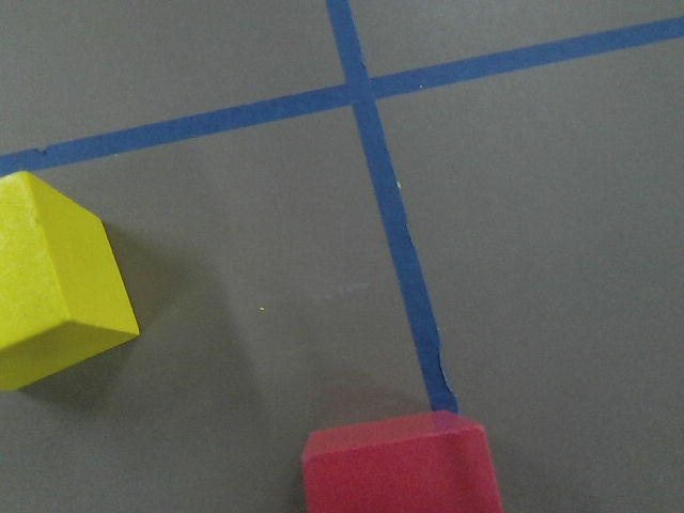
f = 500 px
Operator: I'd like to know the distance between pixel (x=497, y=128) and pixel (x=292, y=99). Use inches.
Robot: 3.4
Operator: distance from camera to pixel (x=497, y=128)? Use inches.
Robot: 8.2
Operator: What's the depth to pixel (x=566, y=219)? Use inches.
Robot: 7.9
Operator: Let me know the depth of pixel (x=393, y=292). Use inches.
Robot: 7.6
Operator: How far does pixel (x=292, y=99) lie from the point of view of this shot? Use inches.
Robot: 8.3
